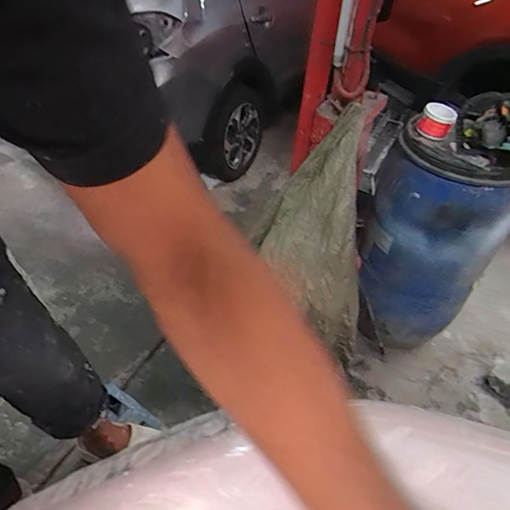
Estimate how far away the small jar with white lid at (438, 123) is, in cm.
132.6
